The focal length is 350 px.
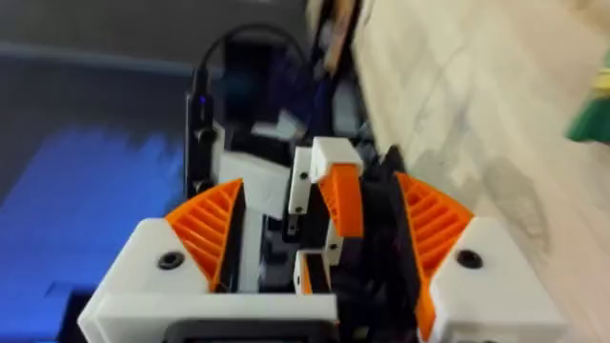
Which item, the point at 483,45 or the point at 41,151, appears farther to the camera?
the point at 41,151

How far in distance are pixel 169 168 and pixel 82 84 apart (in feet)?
3.300

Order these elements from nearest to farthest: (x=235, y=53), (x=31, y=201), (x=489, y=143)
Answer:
(x=489, y=143)
(x=235, y=53)
(x=31, y=201)

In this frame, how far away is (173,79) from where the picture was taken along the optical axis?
9.857 ft

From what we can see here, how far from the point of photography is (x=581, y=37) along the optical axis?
0.273 m

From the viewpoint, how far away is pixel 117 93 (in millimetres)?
2850

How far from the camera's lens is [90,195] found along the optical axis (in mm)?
2470

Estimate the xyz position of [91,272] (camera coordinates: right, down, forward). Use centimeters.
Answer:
(-140.0, 68.2, 224.4)

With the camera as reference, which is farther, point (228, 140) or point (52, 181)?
point (52, 181)

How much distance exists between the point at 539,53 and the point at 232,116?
5.962 feet

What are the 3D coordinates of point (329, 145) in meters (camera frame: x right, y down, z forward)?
(0.018, -0.019, 0.318)

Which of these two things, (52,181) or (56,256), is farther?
(52,181)

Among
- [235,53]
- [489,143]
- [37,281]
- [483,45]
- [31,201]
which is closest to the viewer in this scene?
[489,143]

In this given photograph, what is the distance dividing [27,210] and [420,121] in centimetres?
276.3

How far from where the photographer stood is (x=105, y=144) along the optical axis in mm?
2650

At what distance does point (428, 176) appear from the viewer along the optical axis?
47.9cm

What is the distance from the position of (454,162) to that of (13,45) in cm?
335.8

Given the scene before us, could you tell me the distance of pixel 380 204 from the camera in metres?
0.511

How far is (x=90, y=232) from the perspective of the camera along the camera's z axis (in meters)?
2.363

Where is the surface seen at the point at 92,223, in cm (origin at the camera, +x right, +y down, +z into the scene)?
(-148.8, 39.3, 239.6)

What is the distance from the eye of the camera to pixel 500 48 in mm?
365

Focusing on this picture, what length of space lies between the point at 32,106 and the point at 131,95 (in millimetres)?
678

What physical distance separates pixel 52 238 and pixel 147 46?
1.570 metres
